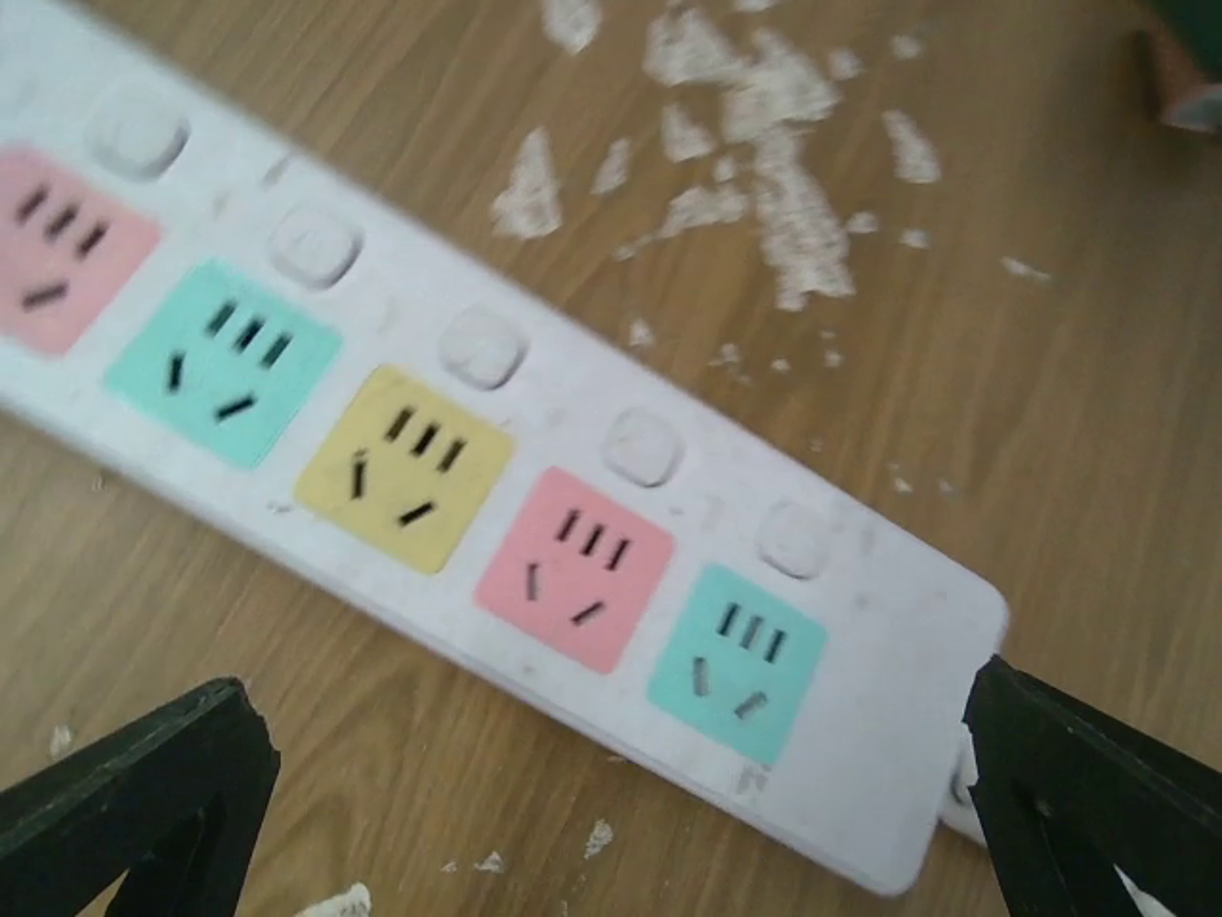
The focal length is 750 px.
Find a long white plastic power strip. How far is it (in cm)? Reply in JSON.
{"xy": [231, 325], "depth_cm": 15.2}
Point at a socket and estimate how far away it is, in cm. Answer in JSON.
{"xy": [405, 469], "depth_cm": 15.5}
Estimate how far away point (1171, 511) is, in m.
0.244
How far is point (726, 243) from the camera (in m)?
0.220
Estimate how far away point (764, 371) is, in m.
0.215
